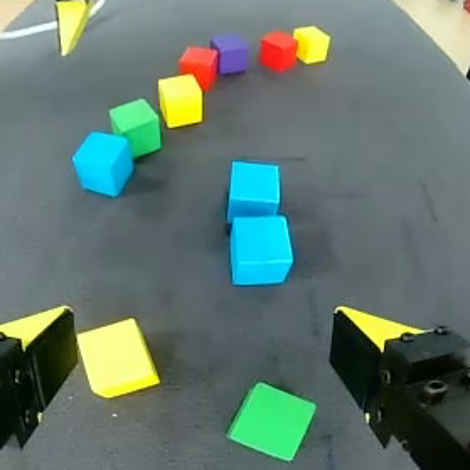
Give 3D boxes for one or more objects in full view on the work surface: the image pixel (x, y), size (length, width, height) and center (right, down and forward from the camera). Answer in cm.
1. blue cube: [261, 251], [3.2, 2.9, 2.9], [1.3, 1.2, 20.5] cm
2. blue cube: [103, 164], [3.3, 3.1, 2.9], [-8.9, -4.6, 23.2] cm

